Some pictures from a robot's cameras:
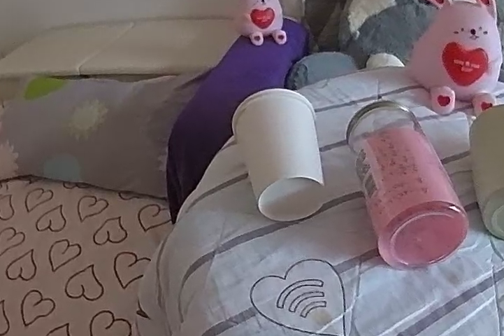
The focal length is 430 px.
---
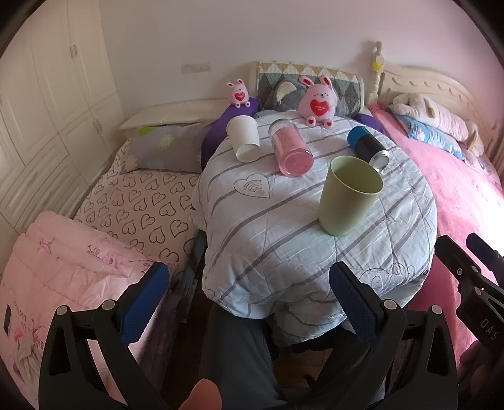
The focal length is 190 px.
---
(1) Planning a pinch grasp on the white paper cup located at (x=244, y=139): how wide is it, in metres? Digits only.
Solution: 0.061
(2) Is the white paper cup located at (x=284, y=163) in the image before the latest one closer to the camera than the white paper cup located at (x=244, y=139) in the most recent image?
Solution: yes
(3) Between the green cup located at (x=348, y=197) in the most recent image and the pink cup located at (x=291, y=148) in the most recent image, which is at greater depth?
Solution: pink cup
